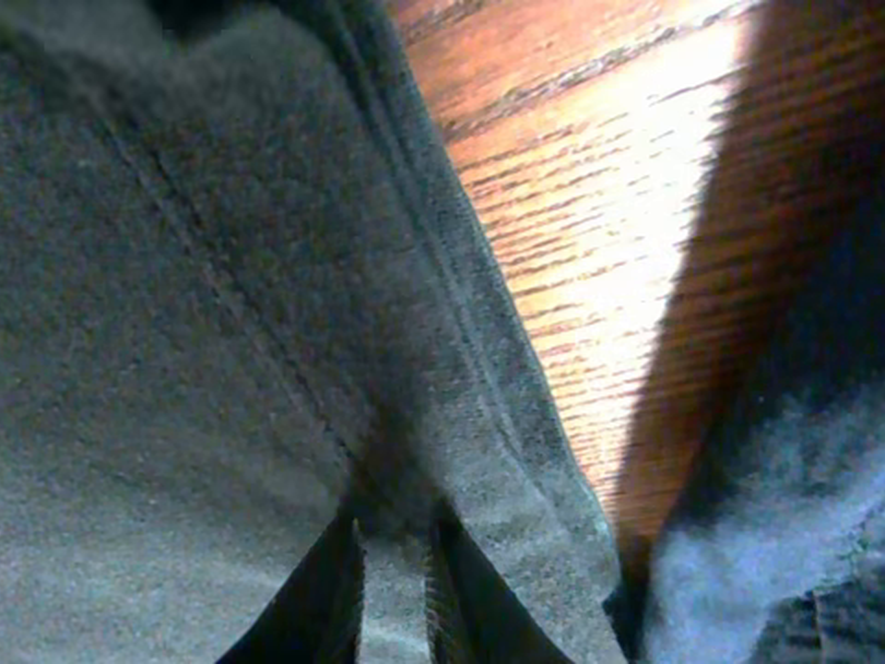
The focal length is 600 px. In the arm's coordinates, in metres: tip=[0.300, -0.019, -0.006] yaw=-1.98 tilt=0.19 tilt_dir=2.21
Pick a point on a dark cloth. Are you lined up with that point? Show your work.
Dark cloth: pixel (85, 316)
Where the gripper would land: (393, 540)
Offset right in the image ≈ -0.039 m
Offset up in the image ≈ 0.041 m
Image right, in the arm's axes = (cos(yaw), sin(yaw)) = (cos(-1.98), sin(-1.98)) = (-0.398, -0.917)
Image up, in the arm's axes = (-sin(yaw), cos(yaw)) = (0.917, -0.398)
Move = offset right × image right + offset up × image up = -0.039 × (-0.398, -0.917) + 0.041 × (0.917, -0.398) = (0.053, 0.019) m
Goal = tip + move = (0.300, -0.019) + (0.053, 0.019) = (0.353, 0.000) m
Distance to move = √(0.053² + 0.019²) = 0.056 m
Lined up (within 0.02 m)? 0.056 ≥ 0.02, so no
